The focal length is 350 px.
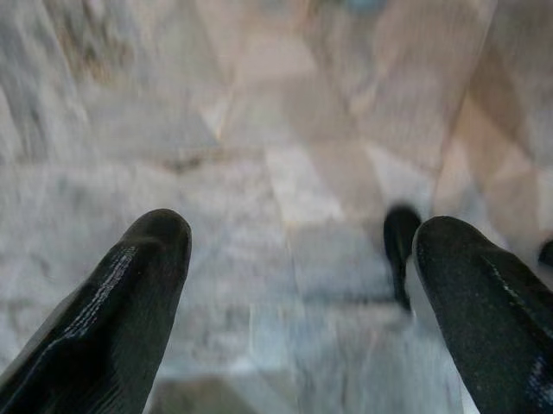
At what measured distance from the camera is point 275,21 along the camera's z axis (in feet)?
2.152

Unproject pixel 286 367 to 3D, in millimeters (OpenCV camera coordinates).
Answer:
(14, 322, 708)

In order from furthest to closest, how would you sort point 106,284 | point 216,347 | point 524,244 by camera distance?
point 216,347 > point 524,244 > point 106,284

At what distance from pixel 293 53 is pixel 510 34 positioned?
0.369 meters

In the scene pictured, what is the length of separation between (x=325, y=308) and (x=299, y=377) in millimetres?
155

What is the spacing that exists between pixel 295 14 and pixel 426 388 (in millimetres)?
741

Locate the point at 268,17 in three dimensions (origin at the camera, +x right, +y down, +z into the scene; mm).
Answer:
(-21, -358, 657)

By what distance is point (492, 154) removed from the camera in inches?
24.04

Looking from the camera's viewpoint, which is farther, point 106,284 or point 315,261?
point 315,261

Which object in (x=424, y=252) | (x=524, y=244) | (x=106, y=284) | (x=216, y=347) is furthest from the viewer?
(x=216, y=347)

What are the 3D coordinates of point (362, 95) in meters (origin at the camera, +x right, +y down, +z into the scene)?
(0.151, -0.205, 0.639)

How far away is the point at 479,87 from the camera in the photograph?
0.606 metres

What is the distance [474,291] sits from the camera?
7.3 cm

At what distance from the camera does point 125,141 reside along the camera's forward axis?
0.730 m

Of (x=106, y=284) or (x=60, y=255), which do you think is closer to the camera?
(x=106, y=284)

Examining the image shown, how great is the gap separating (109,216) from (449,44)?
0.740m

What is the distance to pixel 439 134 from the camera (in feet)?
2.040

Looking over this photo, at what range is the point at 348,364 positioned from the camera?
0.684m

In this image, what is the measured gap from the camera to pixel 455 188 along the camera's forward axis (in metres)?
0.624

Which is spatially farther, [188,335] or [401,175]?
[188,335]

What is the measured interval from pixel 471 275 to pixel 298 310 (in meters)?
0.644

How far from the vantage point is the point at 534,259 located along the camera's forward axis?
614 millimetres

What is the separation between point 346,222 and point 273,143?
20.3cm
